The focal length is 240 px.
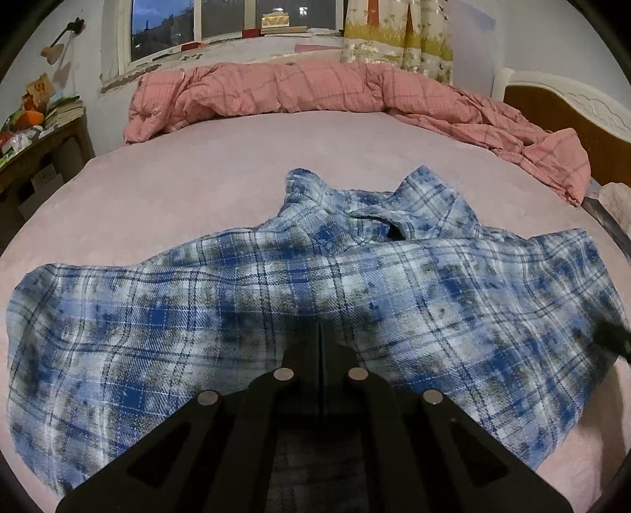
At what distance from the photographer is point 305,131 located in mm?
480

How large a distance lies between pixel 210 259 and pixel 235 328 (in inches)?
2.77

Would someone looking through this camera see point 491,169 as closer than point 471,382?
No

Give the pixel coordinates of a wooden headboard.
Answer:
(571, 106)

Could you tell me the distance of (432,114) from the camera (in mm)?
610

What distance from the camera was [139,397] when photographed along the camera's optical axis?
0.247 feet

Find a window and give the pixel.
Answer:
[236,23]

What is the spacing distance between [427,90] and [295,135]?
21.94 inches

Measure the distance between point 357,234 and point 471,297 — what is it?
0.10 metres

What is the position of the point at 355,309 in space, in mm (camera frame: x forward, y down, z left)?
(115, 22, -21)

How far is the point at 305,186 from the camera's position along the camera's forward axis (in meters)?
0.20

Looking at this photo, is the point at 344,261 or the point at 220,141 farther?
the point at 220,141

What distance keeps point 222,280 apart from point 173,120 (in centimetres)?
80.0

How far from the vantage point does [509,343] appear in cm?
9.5

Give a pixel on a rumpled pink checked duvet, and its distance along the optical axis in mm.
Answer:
[315,90], 651 mm

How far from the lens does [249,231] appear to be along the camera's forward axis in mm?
175

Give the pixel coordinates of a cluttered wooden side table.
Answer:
[39,126]

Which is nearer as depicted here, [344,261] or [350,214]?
[344,261]

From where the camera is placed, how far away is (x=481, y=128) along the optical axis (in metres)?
0.52

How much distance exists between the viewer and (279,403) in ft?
0.21

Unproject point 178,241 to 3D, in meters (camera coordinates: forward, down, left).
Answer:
(0.198, -0.020, 0.124)
